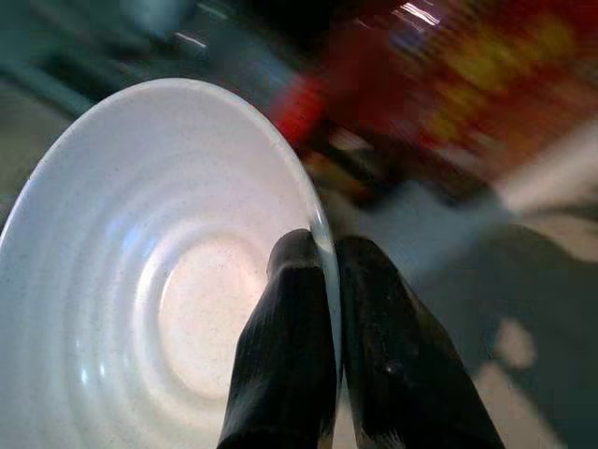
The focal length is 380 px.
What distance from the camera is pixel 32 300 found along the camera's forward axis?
0.536 ft

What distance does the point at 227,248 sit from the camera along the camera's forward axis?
14.8 centimetres

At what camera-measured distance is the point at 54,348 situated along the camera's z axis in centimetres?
16.3

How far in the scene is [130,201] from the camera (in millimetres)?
167

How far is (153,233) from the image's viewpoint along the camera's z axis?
16.7 centimetres

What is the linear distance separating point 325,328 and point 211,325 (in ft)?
0.284

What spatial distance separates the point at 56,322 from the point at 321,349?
15.2 cm

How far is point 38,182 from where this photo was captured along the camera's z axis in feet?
0.513

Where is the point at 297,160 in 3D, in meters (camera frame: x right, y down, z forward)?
(0.000, -0.015, 0.093)

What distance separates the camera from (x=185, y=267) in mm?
159

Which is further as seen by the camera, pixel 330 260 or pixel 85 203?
pixel 85 203

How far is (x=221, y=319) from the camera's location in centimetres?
13.9

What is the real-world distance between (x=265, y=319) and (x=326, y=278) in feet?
0.061

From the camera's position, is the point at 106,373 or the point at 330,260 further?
the point at 106,373

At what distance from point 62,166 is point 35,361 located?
0.081 meters

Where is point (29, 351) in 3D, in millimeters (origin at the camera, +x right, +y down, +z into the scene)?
(-111, 54, 159)

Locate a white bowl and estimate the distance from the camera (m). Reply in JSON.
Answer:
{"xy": [159, 299], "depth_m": 0.161}
